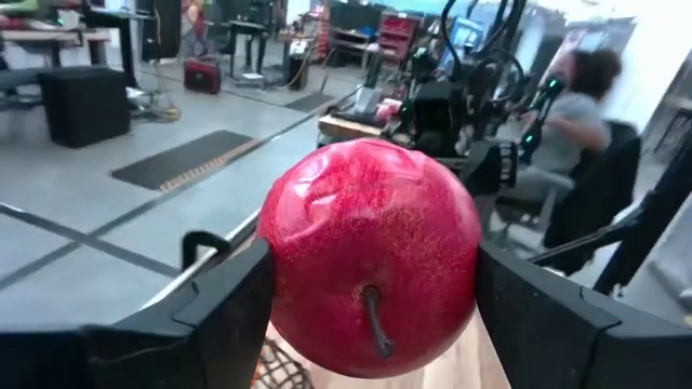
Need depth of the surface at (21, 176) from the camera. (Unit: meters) 2.471m.
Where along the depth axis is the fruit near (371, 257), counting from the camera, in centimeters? 9.6cm.
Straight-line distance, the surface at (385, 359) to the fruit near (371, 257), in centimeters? 3.1cm.
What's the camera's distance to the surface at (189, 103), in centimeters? 476.1cm.
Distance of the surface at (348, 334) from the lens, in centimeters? 10.0cm.
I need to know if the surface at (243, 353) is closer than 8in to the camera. Yes.
